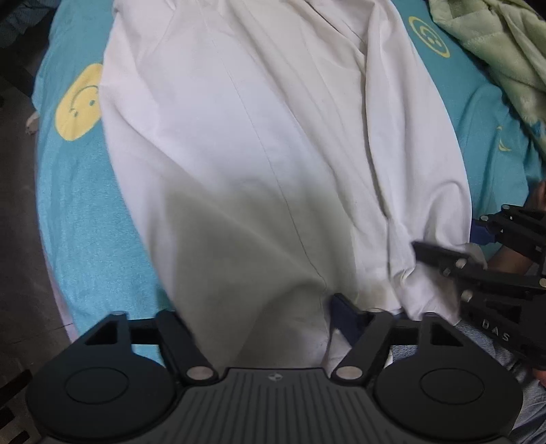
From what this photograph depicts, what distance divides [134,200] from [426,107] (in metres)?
0.25

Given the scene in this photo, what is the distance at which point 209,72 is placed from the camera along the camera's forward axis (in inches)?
6.38

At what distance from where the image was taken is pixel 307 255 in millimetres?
169

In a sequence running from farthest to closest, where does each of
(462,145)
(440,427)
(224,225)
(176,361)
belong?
(462,145) → (224,225) → (176,361) → (440,427)

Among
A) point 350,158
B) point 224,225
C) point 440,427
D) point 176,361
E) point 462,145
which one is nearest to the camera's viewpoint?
point 440,427

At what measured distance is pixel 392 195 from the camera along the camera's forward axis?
18.4cm

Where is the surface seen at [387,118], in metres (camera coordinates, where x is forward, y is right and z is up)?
(0.180, 0.092, 0.099)

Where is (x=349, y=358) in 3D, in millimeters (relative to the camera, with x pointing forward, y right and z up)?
(67, 22, -35)

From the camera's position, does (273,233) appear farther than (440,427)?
Yes

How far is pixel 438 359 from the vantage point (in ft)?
0.19

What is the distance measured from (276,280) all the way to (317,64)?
176mm

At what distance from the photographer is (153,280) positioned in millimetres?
178

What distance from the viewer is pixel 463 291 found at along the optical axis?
0.16 m

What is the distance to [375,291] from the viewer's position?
0.609 feet

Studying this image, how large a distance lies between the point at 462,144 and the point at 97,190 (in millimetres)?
378

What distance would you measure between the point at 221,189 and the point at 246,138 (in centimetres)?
4.0

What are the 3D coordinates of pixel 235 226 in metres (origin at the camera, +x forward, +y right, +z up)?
(0.155, -0.024, 0.007)

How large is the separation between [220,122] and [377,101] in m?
0.13

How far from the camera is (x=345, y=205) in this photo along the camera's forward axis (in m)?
0.18

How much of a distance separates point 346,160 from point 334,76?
3.15 inches

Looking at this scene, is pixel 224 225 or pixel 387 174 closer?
pixel 224 225

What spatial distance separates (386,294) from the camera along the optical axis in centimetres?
18.9
